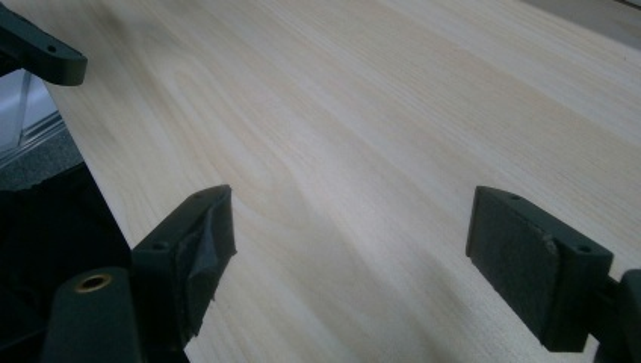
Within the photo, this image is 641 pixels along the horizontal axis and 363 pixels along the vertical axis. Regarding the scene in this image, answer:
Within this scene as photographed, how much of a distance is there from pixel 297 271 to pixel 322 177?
4.3cm

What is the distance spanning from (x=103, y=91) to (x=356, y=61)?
0.148 metres

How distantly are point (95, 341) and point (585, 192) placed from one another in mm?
165

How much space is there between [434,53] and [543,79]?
0.054m

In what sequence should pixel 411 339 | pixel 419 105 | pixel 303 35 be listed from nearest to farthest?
pixel 411 339 → pixel 419 105 → pixel 303 35

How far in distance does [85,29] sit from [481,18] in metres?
0.256

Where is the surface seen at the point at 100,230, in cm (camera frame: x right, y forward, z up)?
(-17.1, 25.5, -3.9)

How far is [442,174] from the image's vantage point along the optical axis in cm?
14.3

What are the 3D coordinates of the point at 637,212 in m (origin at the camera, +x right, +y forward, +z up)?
(0.122, 0.126, -0.012)

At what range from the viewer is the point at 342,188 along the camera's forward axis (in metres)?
0.145

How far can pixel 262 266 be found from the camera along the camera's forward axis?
0.132 metres

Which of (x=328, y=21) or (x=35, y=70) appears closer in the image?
(x=35, y=70)

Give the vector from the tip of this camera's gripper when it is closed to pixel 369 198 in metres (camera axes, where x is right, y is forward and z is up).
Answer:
(0.012, 0.029, -0.001)

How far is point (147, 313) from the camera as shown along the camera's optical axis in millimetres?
64

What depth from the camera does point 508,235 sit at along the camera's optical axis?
7.8 centimetres

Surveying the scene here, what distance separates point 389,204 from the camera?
0.139 m

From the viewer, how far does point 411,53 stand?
17.9 cm

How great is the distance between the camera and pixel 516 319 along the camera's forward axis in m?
0.113

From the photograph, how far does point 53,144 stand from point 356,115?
3.927 ft

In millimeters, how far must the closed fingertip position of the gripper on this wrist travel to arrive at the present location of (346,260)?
30

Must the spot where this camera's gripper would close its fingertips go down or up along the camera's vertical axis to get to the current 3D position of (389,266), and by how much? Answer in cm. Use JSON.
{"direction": "down", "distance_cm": 2.7}

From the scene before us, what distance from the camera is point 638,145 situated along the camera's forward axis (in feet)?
0.455

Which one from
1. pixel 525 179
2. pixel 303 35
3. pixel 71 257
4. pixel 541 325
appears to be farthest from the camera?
pixel 71 257

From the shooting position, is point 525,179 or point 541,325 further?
point 525,179

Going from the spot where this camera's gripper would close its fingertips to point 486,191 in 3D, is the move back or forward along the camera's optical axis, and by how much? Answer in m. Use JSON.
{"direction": "back", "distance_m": 0.025}

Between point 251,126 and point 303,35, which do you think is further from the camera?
point 303,35

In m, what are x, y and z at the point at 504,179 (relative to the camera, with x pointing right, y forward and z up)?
(0.078, 0.138, 0.001)
